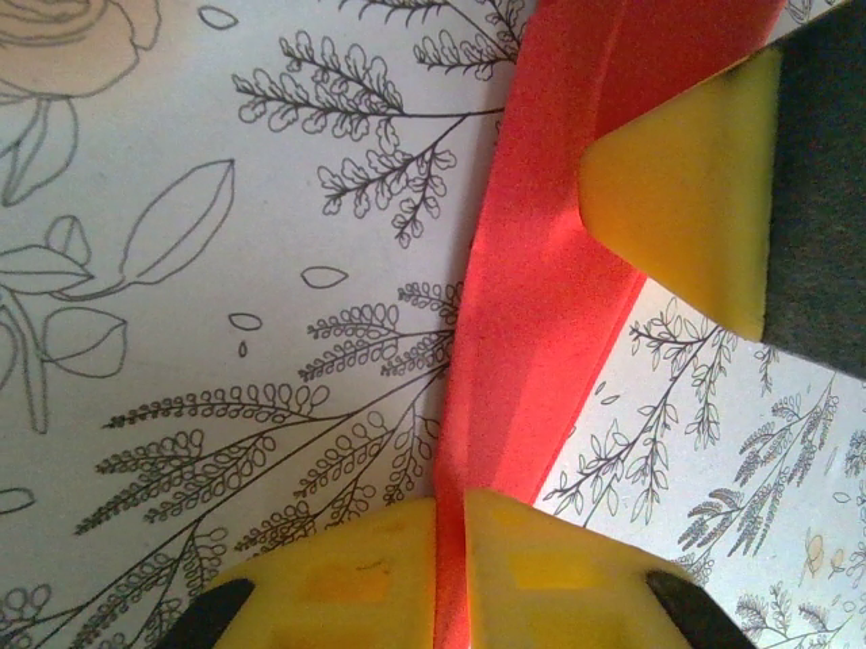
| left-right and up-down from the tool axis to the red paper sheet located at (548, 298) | 2 centimetres right, then 3 centimetres up |
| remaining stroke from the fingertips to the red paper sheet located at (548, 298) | 2 centimetres |
